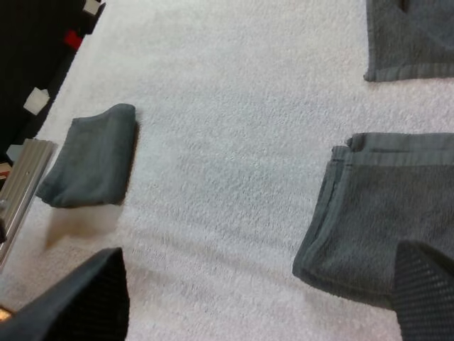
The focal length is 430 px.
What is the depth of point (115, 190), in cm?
58.0
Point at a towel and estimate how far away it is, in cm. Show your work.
Position in the image: (89, 174)
Endpoints: (78, 206), (96, 115)
Span in the image = sqrt((96 - 78)^2 + (206 - 115)^2) = 93 px
Actual span: about 13.6 cm
Distance = focal length * actual span / span in the image = 430 * 13.6 / 93 = 62.9 cm
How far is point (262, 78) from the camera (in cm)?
54.2
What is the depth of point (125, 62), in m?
0.719
